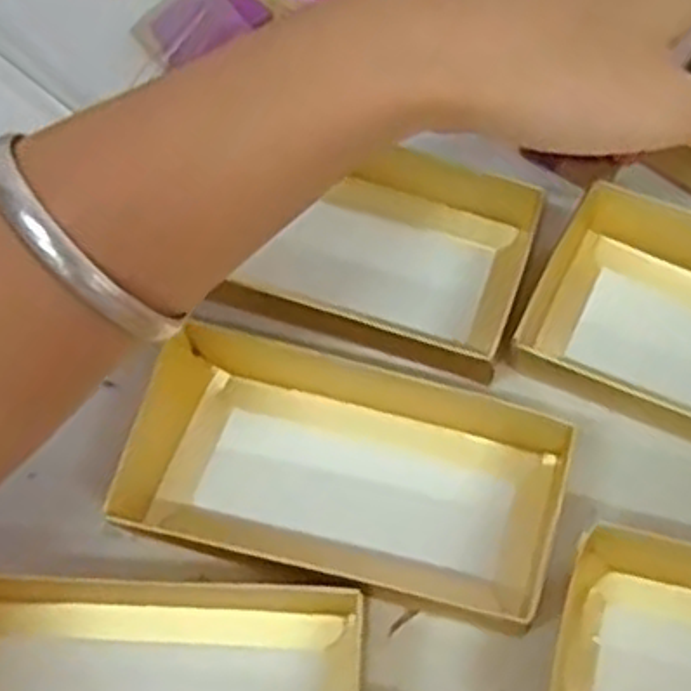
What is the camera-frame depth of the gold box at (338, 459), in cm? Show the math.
Edges: (134, 417), (557, 527)
Physical size across the view ~ 12.8 cm
Apparent size = sqrt((557 - 134)**2 + (527 - 417)**2) = 437 px
Focal length ~ 1020 px
Depth = focal length * physical size / apparent size = 1020 * 12.8 / 437 = 29.9 cm
